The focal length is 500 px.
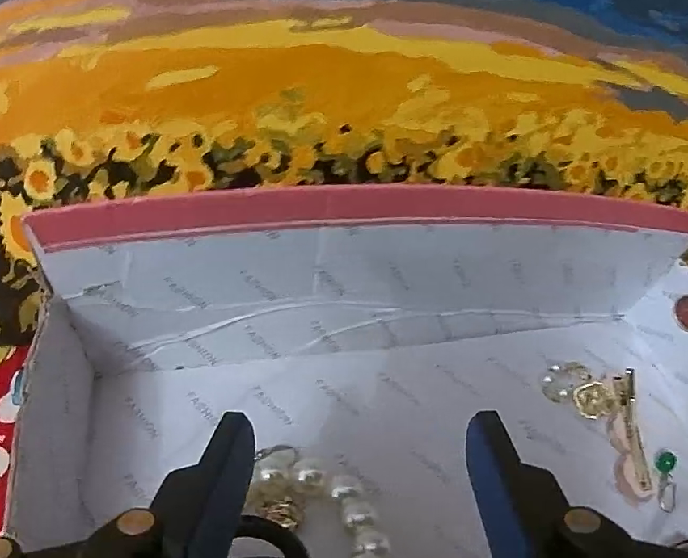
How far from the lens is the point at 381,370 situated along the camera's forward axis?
0.209 metres

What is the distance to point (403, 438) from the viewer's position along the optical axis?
186mm

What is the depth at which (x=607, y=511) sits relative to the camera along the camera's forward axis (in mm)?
165

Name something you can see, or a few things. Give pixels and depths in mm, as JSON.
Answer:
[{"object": "white box", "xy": [363, 308], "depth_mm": 199}, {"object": "painting", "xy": [314, 31], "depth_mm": 145}]

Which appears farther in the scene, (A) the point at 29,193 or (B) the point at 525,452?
(B) the point at 525,452

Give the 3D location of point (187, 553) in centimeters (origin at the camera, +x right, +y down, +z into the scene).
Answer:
(-2.6, 4.4, 6.9)

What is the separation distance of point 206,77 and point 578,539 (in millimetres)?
159

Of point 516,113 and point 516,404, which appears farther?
point 516,404

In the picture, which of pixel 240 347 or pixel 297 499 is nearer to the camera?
pixel 297 499

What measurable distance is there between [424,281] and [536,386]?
75 millimetres

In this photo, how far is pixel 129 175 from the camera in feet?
0.533

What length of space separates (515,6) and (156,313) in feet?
0.561

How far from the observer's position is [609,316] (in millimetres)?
242

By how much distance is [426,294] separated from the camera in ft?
0.659

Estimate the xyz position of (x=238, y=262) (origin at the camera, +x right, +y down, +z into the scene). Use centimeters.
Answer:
(-3.5, -0.6, 16.4)

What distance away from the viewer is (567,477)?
0.177 meters

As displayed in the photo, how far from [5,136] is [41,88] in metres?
0.023

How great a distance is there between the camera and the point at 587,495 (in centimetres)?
17.1
